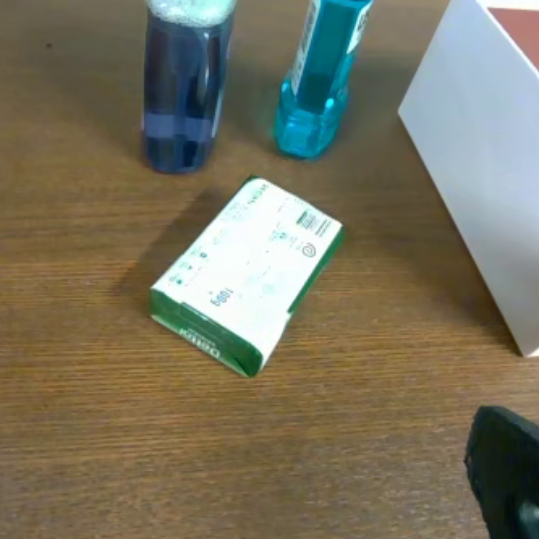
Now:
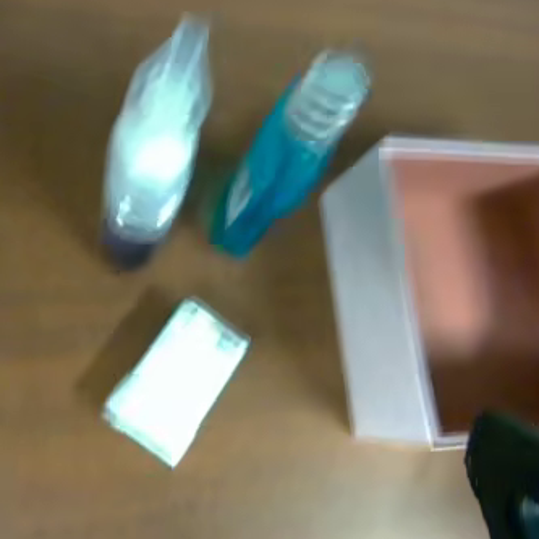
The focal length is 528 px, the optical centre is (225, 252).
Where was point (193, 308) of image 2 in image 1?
[261, 184]
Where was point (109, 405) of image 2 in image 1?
[158, 287]
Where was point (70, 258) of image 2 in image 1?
[112, 165]
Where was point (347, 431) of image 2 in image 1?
[509, 349]
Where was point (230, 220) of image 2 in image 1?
[297, 85]
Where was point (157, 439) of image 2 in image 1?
[232, 317]
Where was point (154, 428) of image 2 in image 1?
[226, 303]
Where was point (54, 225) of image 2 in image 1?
[94, 138]
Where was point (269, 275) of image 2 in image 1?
[353, 181]
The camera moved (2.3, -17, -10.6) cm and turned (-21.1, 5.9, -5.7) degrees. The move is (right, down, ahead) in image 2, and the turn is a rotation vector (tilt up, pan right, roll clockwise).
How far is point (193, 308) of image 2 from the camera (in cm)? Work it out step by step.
Match in image 1: (261, 184)
Lens distortion: small
Corrected for the turn = (261, 184) rotated by (21.1, -5.9, 5.7) degrees = (225, -31)
Shift in y = -31 − 308 = -339 px
Pixels from centre = -31 − 252 = -283 px
Depth = (focal length × move down − pixels from centre × move ahead) / shift = (528 × (-17) − (-283) × (-10.6)) / (-339) = (-8976 − 2999.8) / (-339) = -11975.8 / (-339) = 35.3 cm
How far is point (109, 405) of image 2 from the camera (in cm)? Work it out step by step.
Match in image 1: (158, 287)
Lens distortion: small
Corrected for the turn = (158, 287) rotated by (21.1, -5.9, 5.7) degrees = (103, 76)
Shift in y = 76 − 405 = -329 px
Pixels from centre = 76 − 252 = -176 px
Depth = (focal length × move down − pixels from centre × move ahead) / shift = (528 × (-17) − (-176) × (-10.6)) / (-329) = (-8976 − 1865.6) / (-329) = -10841.6 / (-329) = 33.0 cm
